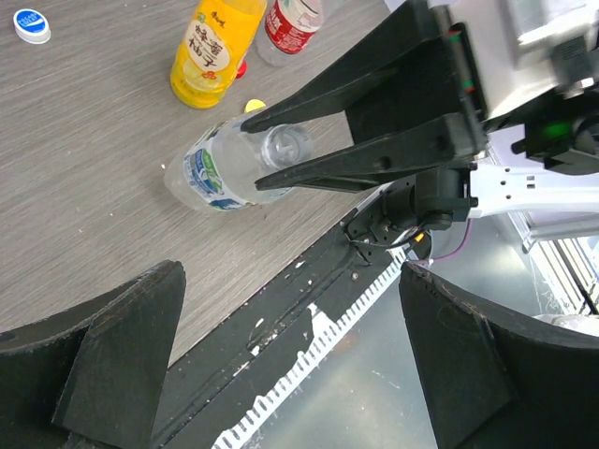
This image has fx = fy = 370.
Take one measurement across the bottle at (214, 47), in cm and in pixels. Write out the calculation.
Real size ≈ 6.2 cm
Edge pixels: (184, 34), (242, 59)
Apparent size = sqrt((242 - 184)^2 + (59 - 34)^2) = 63 px
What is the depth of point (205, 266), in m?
0.44
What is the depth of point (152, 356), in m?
0.12
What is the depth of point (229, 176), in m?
0.25
